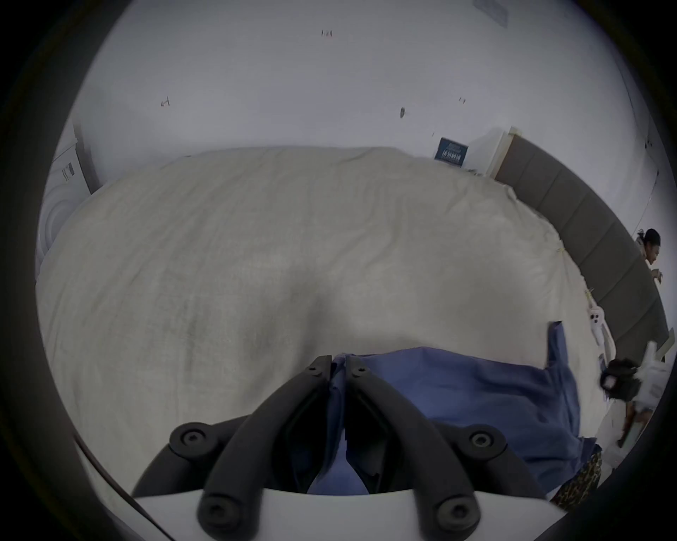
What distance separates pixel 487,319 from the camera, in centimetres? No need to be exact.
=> 25 cm
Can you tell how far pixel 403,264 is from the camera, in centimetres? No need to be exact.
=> 29 cm
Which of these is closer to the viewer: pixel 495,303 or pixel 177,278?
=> pixel 177,278
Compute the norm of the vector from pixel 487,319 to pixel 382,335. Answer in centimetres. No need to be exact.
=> 18 cm
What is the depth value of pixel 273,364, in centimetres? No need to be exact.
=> 18 cm
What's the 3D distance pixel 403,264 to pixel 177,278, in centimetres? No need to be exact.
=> 33 cm
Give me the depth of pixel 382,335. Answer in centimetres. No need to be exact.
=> 22 cm
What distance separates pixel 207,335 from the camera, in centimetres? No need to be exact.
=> 18 cm
